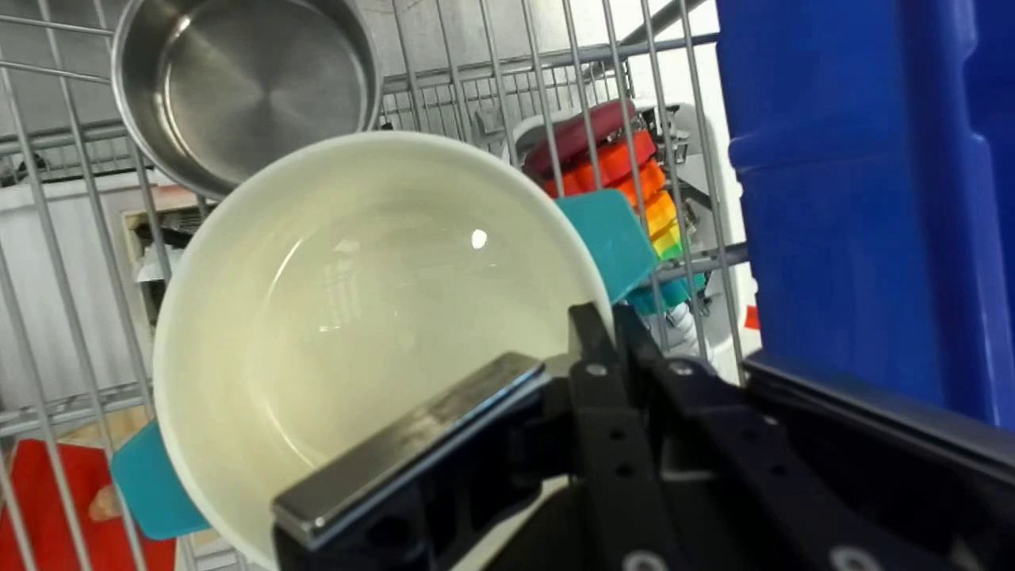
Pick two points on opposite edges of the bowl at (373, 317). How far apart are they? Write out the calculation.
Actual size ≈ 12.4 cm
Edge pixels: (164, 437), (532, 184)
Size in pixels = sqrt((532 - 164)^2 + (437 - 184)^2) = 447 px
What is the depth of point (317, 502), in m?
0.088
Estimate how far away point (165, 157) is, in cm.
23.1
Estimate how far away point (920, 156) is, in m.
0.207
